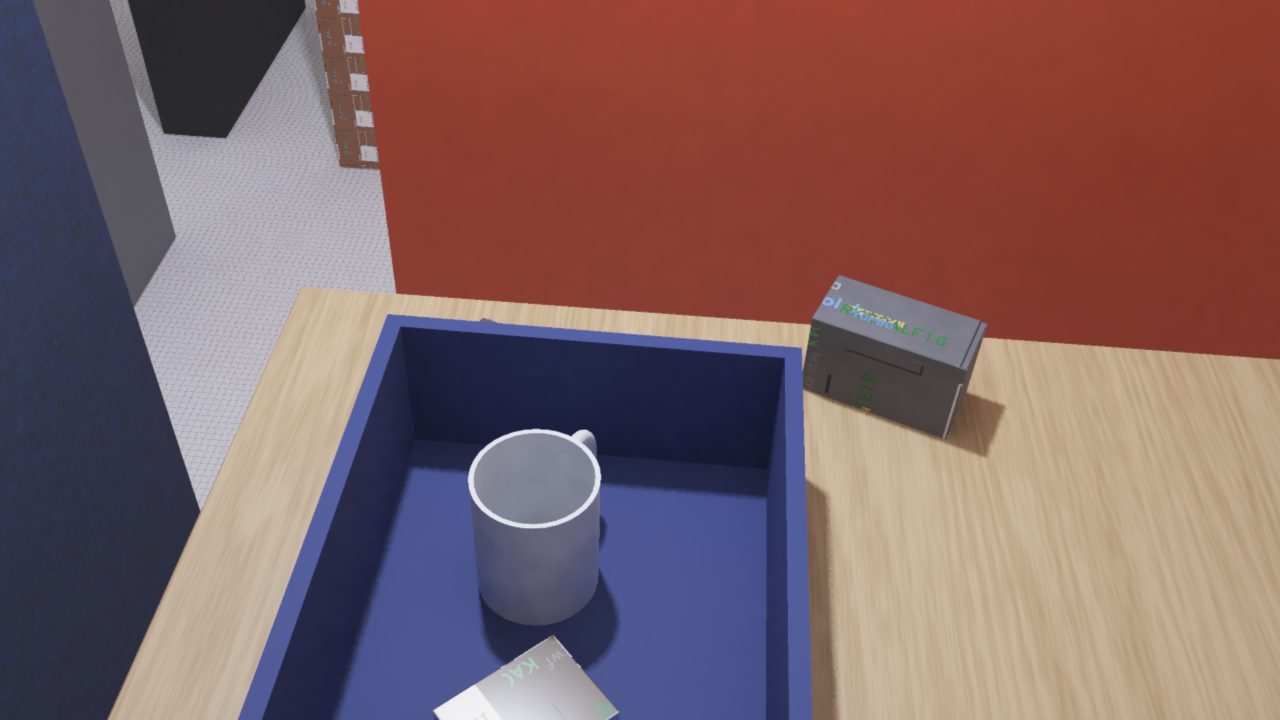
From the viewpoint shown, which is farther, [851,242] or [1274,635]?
[851,242]

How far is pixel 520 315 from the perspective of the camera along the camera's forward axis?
105.0 cm

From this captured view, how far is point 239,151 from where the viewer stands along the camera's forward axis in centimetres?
238.1

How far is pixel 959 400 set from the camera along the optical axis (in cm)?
94.5

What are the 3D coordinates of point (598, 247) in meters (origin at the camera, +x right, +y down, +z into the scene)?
(-0.049, -0.133, 1.404)

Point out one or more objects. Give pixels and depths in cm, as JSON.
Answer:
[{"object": "box", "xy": [891, 355], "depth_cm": 92.9}]

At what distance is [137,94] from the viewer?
2.53 m

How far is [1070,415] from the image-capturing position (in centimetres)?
98.2

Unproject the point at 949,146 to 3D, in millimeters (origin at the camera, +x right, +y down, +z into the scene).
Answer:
(332, -229, 1279)

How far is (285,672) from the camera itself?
25.75 inches

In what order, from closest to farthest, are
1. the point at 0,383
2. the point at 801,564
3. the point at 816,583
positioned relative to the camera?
the point at 801,564 < the point at 816,583 < the point at 0,383

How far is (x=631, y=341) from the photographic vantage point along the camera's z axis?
33.45 inches

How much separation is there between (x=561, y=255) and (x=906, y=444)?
1.932 feet

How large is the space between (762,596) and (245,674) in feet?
1.15

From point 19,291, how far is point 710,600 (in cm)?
58.0

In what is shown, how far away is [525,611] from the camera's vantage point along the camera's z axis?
2.620 feet

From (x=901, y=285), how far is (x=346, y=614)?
0.85m
